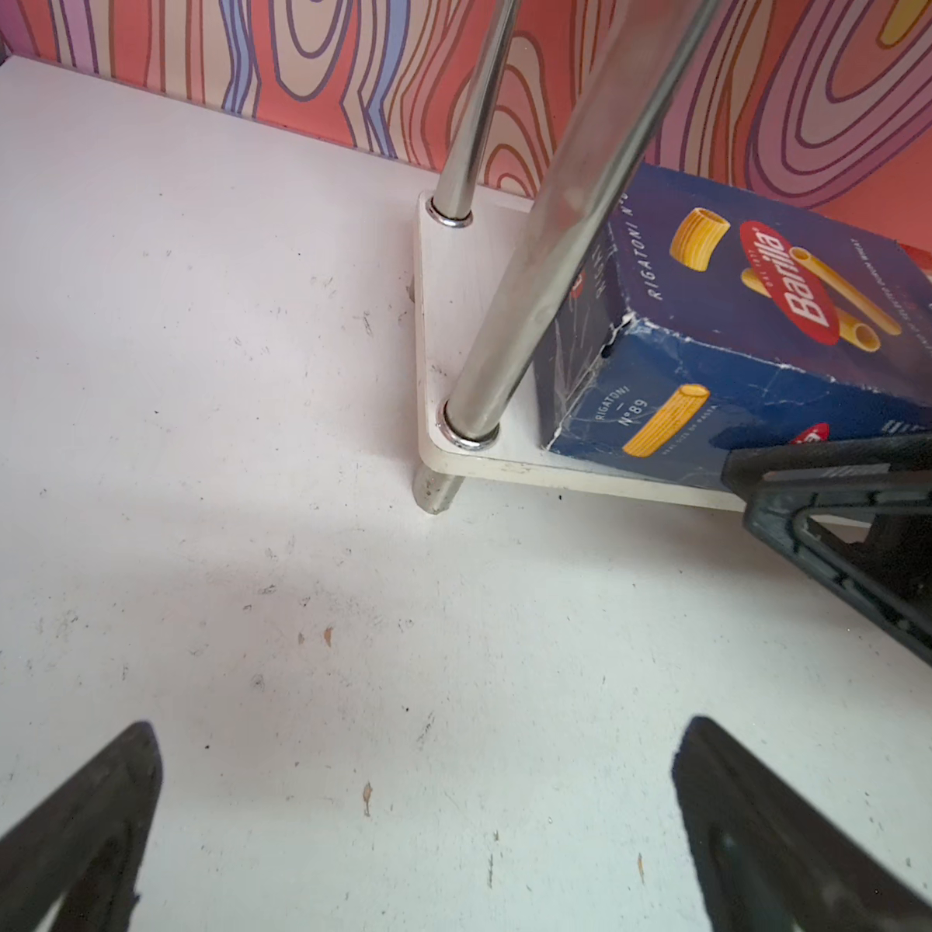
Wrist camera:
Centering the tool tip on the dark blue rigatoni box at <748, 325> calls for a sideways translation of 0.135m right.
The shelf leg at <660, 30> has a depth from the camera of 0.119m.
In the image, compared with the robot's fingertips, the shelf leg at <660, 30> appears higher.
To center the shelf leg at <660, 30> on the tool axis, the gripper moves 0.058m right and 0.115m up.
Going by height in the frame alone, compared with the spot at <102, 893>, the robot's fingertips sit higher.
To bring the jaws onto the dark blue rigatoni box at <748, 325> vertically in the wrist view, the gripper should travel 0.038m up.
